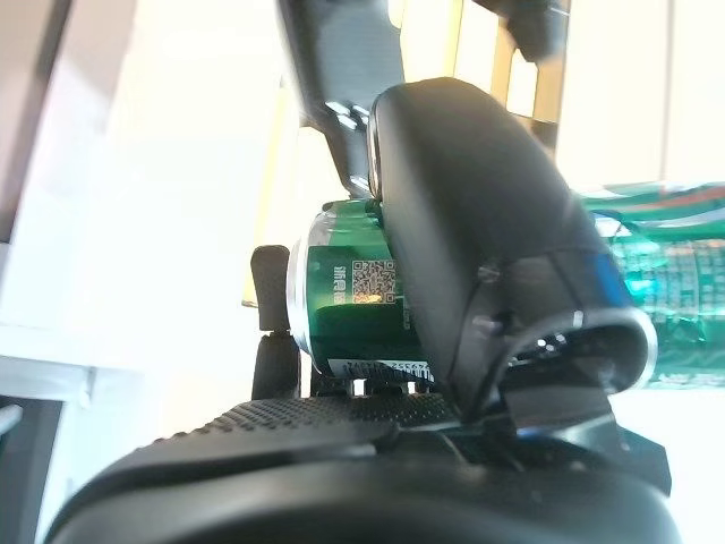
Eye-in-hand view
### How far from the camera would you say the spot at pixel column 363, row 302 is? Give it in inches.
3.3 inches.

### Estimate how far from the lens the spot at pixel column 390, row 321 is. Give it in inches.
3.2 inches.

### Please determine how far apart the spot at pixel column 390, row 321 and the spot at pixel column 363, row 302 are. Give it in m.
0.008 metres.

